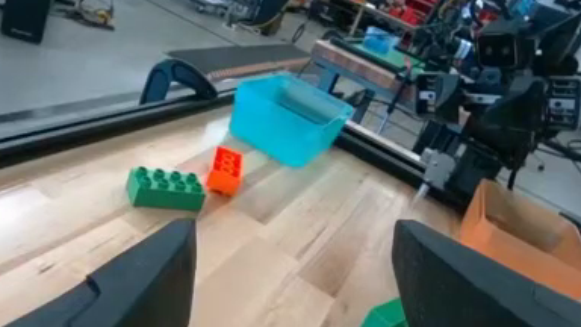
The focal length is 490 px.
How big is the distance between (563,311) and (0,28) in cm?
382.5

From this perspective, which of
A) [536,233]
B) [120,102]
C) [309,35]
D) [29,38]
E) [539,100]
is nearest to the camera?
[539,100]

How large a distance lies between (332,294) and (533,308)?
1.200 ft

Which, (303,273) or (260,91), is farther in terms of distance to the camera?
(260,91)

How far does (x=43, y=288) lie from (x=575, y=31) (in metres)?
0.608

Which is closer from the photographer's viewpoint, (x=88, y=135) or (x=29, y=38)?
(x=88, y=135)

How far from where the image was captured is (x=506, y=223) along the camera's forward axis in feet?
2.307

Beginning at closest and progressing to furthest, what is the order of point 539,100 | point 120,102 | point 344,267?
point 344,267 → point 539,100 → point 120,102

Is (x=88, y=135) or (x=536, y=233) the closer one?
(x=88, y=135)

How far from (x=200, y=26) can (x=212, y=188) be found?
186.39 inches

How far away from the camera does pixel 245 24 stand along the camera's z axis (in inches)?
183.73

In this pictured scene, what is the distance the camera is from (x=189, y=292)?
9.6cm

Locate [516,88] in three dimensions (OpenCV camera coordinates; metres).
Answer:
(0.263, -0.088, 0.589)

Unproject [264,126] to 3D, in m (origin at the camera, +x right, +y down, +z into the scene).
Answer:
(-0.035, -0.048, 0.633)

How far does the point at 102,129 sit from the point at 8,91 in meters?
2.396

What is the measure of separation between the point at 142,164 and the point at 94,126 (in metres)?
0.062

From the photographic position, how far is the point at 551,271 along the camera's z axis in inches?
20.48

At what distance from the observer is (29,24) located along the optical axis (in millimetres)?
3175

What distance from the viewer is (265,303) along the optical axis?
377 mm

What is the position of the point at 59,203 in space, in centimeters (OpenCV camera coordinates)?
(-18.2, 3.2, 37.5)

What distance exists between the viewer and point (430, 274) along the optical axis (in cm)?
9.1

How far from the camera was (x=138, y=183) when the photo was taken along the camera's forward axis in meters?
0.414

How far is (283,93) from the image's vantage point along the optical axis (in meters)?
0.798
